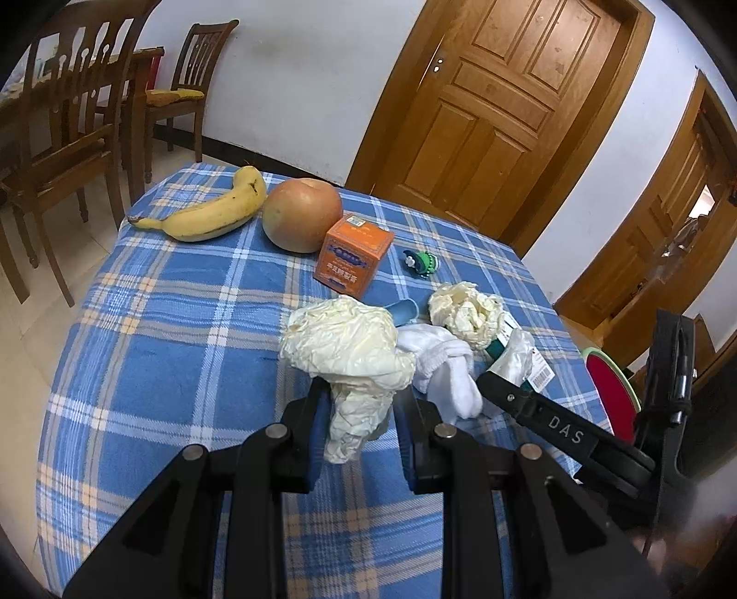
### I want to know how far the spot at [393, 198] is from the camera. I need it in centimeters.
155.7 cm

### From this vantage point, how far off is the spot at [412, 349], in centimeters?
18.2 cm

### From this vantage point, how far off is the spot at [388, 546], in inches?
4.4 in

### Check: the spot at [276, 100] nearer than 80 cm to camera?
nope

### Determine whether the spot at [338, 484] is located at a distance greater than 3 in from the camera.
yep

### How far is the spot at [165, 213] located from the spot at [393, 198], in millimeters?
1484 mm

